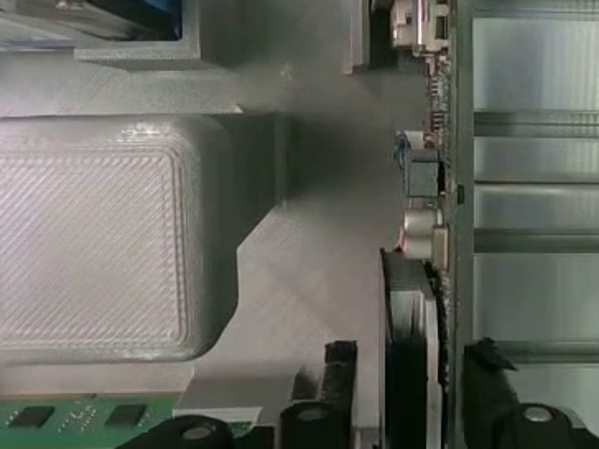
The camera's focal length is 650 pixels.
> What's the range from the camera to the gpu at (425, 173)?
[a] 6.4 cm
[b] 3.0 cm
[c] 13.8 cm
[c]
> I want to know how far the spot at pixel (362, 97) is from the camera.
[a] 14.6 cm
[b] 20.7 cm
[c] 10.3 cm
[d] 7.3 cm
[b]
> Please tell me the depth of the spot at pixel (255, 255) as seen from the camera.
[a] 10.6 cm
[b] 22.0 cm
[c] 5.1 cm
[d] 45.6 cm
[b]
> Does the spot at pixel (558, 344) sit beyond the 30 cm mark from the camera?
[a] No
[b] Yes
[a]
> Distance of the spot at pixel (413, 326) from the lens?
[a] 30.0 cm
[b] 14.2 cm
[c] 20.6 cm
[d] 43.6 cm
[b]
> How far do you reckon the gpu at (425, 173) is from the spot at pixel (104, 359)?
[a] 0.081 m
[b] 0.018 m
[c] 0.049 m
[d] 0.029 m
[a]
